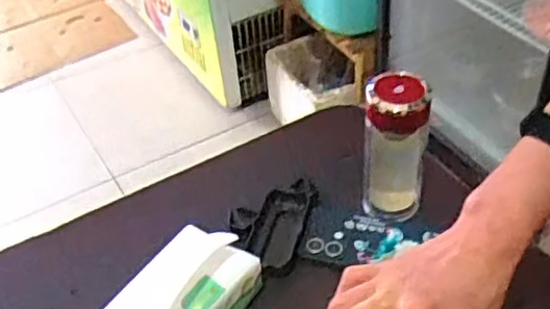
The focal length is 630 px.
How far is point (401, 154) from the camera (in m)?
0.646
